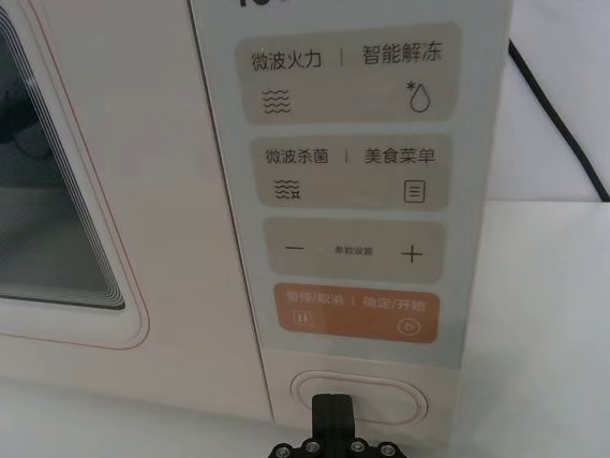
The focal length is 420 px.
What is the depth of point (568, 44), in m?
0.339
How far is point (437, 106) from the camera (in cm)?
11.0
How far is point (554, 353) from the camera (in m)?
0.249
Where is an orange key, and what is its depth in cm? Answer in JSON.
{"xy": [356, 313], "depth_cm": 15.3}
